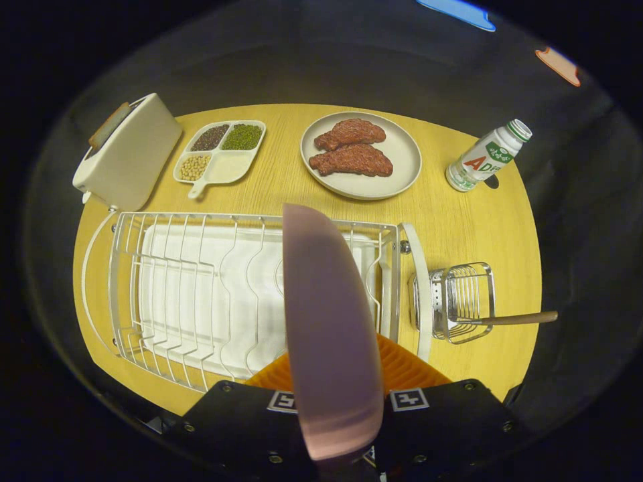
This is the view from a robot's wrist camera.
Can you see whether the spoon seen at <506, 319> or the tilted bottle seen at <488, 155> is farther from the camera? Reply in plain English. -> The tilted bottle is the more distant one.
Is the surface at <222, 159> nearer the camera than the surface at <188, 267> is? (yes/no) -> No.
Tell me the distance from the viewpoint to the wooden tabletop seen at <289, 184>. (in cm) Reply in plain English. -> 33.4 cm, roughly.
Is it more than 10 cm from the camera to the surface at <186, 353>? (yes/no) -> Yes.
What distance is the surface at <535, 273> from the camera at? (in cm) Reply in plain English. -> Roughly 29.2 cm.
how far the spoon seen at <506, 319> from the tilted bottle seen at <488, 155>
(in cm) Reply in plain English. -> It comes to 25.9 cm.
Looking at this photo, what's the depth of the surface at <171, 206>? (in cm) Reply in plain English. -> It's roughly 31.6 cm from the lens.
Find the distance between the surface at <392, 106> and the camera. (in cm) Reply in plain English. -> Looks like 38.4 cm.
